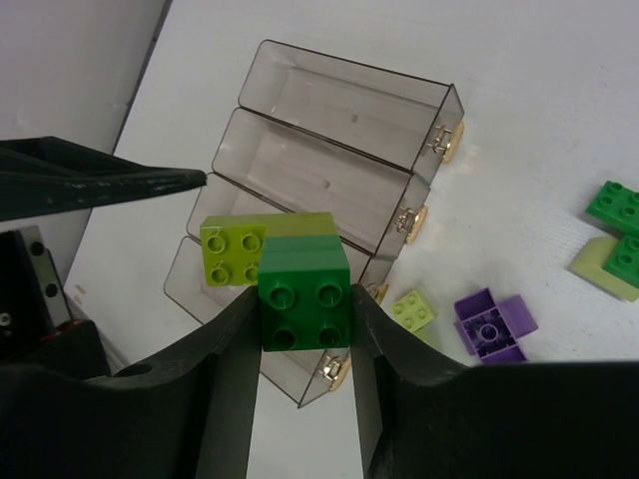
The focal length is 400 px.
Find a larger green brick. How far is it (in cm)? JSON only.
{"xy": [303, 284], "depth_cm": 13.2}
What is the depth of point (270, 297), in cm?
13.0
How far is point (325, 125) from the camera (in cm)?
44.7
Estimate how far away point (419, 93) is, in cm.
37.8
